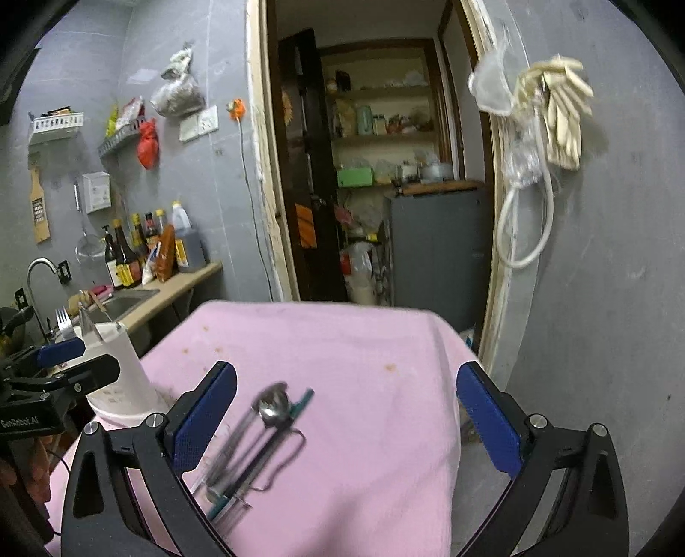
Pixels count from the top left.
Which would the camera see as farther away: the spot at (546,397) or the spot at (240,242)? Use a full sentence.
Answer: Between the spot at (546,397) and the spot at (240,242), the one lying at greater depth is the spot at (240,242).
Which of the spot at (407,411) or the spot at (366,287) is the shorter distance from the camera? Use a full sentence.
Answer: In the depth comparison of the spot at (407,411) and the spot at (366,287), the closer one is the spot at (407,411).
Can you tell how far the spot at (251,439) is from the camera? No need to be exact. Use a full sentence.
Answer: The distance between the lens and the spot at (251,439) is 24 cm.
